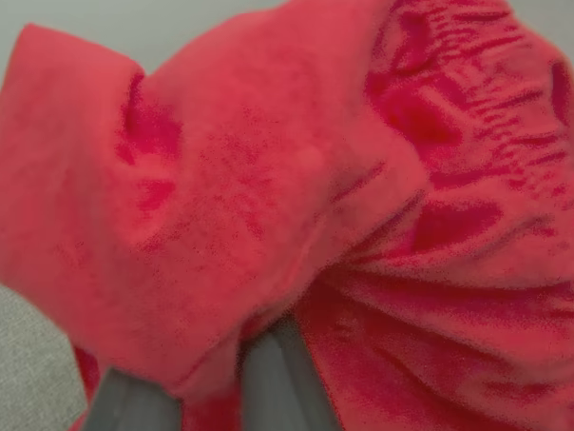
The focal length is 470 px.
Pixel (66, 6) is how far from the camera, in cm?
49.7 cm.
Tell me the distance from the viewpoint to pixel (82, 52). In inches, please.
3.2 in.
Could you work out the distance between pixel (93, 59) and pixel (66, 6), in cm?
51.7 cm.
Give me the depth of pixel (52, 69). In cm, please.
7.9 cm.
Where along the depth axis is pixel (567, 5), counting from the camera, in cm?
56.5 cm.
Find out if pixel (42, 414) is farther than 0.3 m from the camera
No.
